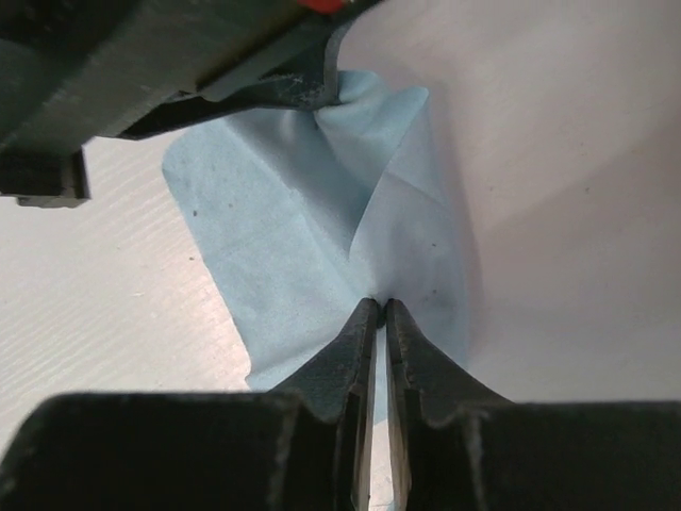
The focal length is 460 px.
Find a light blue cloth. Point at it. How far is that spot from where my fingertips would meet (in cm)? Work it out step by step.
Where the fingertips would meet: pixel (380, 308), depth ≈ 14.9 cm
Light blue cloth: pixel (308, 192), depth ≈ 16.3 cm
Forward = object depth − fingertip depth = 16.3 − 14.9 = 1.4 cm
Right of the fingertips ≈ -2.6 cm
Down from the fingertips ≈ -4.0 cm
Distance = √(forward² + right² + down²) = √(1.4² + (-2.6)² + (-4.0)²) = 5.0 cm
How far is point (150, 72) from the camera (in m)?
0.06
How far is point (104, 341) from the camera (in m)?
0.18
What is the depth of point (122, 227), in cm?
18.0
